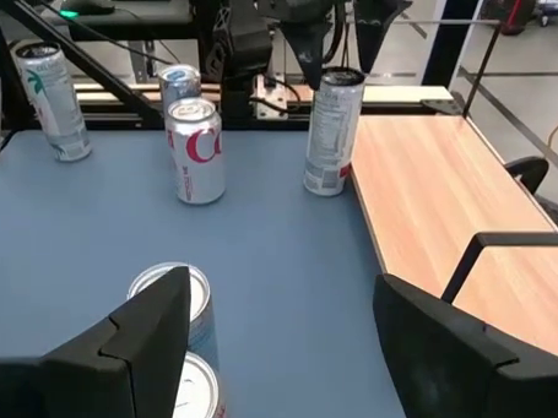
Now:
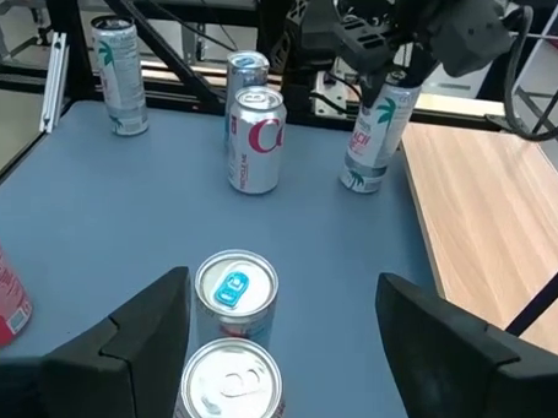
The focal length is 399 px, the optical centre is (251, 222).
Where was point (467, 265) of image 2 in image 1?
[409, 247]
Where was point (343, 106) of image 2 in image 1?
[285, 106]
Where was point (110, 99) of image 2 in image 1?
[48, 127]
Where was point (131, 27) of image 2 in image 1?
[58, 53]
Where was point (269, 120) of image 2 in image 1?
[204, 130]
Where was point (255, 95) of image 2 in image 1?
[188, 106]
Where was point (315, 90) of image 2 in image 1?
[255, 94]
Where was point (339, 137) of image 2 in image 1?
[285, 138]
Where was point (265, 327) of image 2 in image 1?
[205, 335]
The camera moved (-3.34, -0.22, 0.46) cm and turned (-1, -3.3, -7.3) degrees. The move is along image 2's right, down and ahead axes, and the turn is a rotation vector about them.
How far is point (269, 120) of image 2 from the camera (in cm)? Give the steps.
Match in image 1: (204, 130)
Lens distortion: small
With the camera's turn undone = (204, 130) rotated by (1, 3.3, 7.3) degrees = (239, 119)
Disparity in x = 239 - 269 = -30 px
Pixels from centre = 239 - 251 = -12 px
Depth = (focal length * move right - pixels from centre * move ahead) / disparity = (399 * (-3.34) - (-12) * 0.46) / (-30) = (-1332.66 - (-5.52)) / (-30) = -1327.14 / (-30) = 44.2 cm
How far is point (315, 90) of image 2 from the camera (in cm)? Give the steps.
Match in image 1: (255, 94)
Lens distortion: small
With the camera's turn undone = (255, 94) rotated by (1, 3.3, 7.3) degrees = (295, 89)
Disparity in x = 295 - 315 = -20 px
Pixels from centre = 295 - 251 = 44 px
Depth = (focal length * move right - pixels from centre * move ahead) / disparity = (399 * (-3.34) - 44 * 0.46) / (-20) = (-1332.66 - 20.24) / (-20) = -1352.9 / (-20) = 67.6 cm
